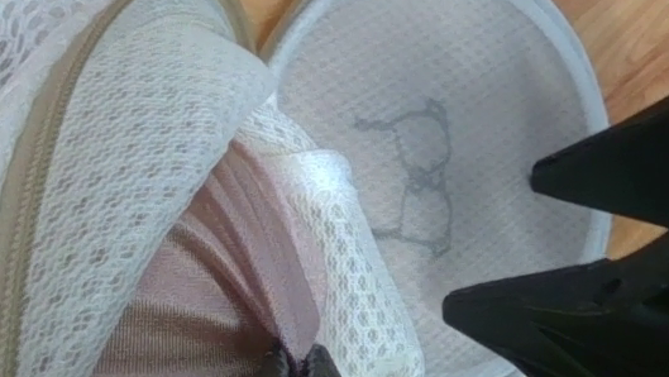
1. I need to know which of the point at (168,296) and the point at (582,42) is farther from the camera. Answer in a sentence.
The point at (582,42) is farther.
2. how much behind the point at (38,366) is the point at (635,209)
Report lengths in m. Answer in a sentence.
The point at (635,209) sits 0.175 m further back.
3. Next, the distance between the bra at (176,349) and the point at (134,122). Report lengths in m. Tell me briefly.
About 0.038 m, straight-line.
